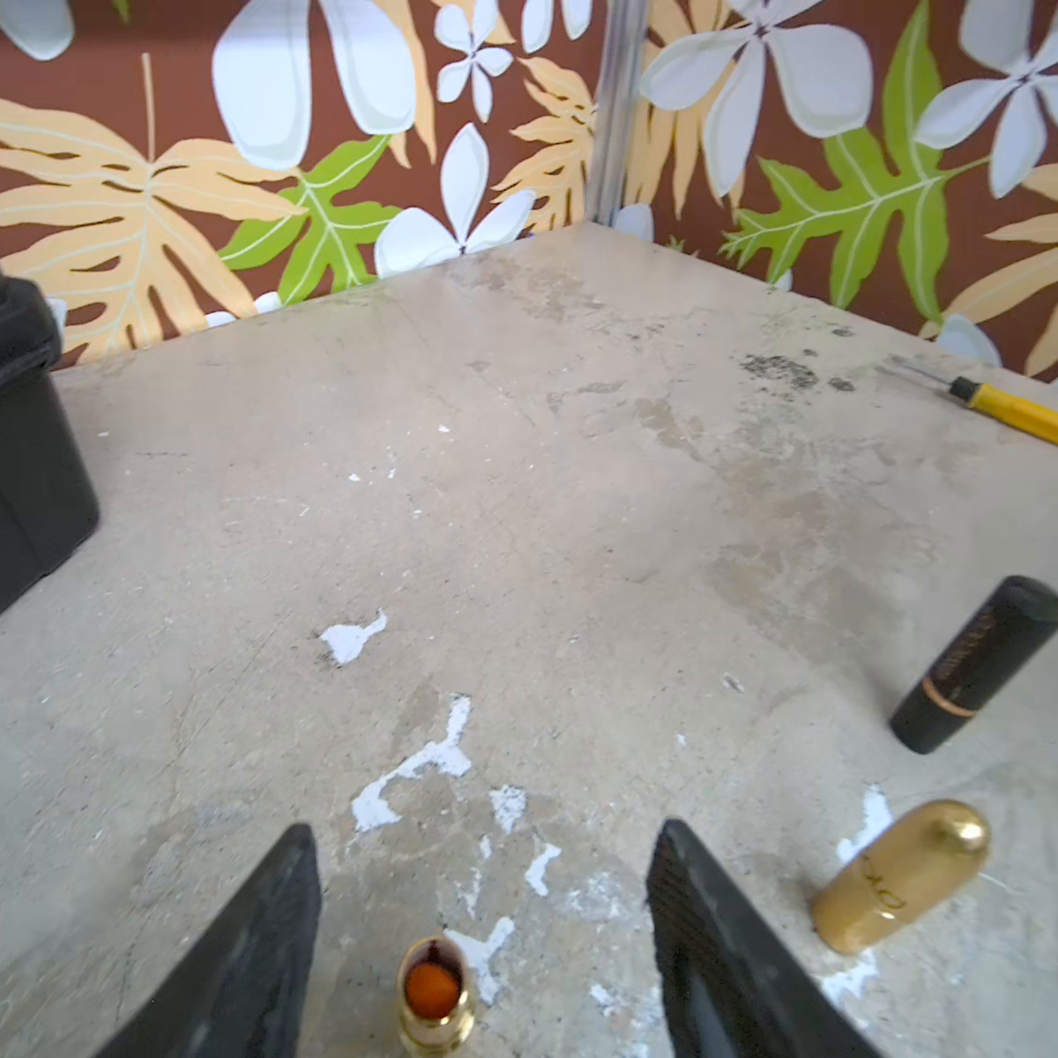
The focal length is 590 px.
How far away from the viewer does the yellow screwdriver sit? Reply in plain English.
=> The yellow screwdriver sits 41.6 cm from the camera.
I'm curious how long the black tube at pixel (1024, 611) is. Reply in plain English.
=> Taking its longest dimension, the black tube at pixel (1024, 611) measures about 7.8 cm.
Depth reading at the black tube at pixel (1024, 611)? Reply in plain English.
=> The camera sees the black tube at pixel (1024, 611) at a depth of 19.2 cm.
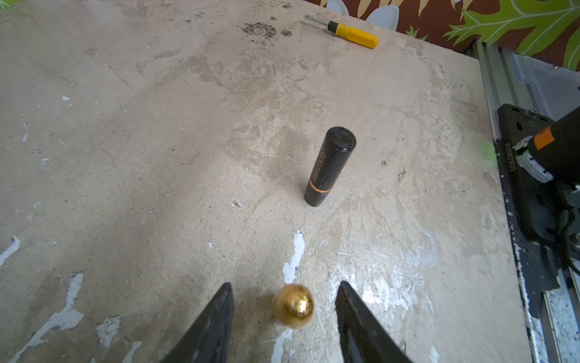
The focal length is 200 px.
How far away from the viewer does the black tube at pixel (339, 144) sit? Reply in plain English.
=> The black tube at pixel (339, 144) sits 12.7 cm from the camera.
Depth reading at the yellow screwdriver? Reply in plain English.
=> The camera sees the yellow screwdriver at a depth of 34.4 cm.
